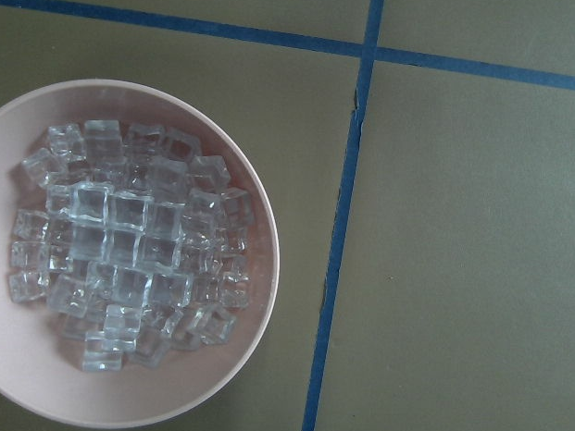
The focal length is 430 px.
I'd like the distance from the camera to the spot at pixel 541,96. Tell me briefly.
32.6 centimetres, roughly.
how far the spot at pixel 100,17 from the spot at pixel 44,318
Tell me briefly.
About 22.7 centimetres, straight-line.
Compute the depth of the spot at pixel 68,153 in camera coordinates. Answer in a sentence.
It's about 28.0 centimetres away.
